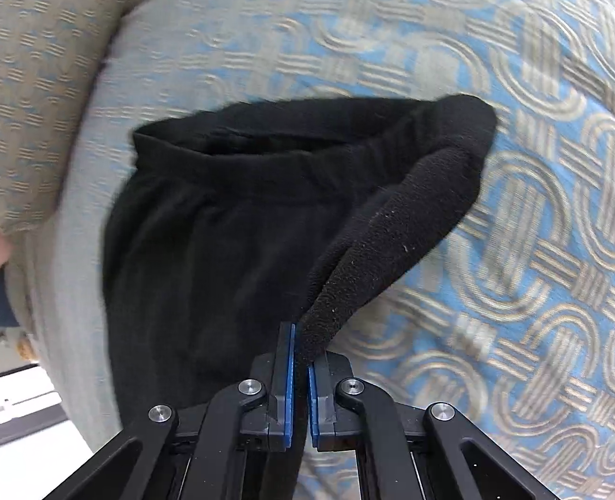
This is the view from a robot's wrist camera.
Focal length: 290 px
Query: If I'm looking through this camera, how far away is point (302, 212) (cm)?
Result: 19.8
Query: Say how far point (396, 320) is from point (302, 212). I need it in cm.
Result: 9.5
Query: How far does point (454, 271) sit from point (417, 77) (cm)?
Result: 12.5
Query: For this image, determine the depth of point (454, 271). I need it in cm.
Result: 15.8
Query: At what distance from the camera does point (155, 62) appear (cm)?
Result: 26.6
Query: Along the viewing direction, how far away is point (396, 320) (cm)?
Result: 17.6
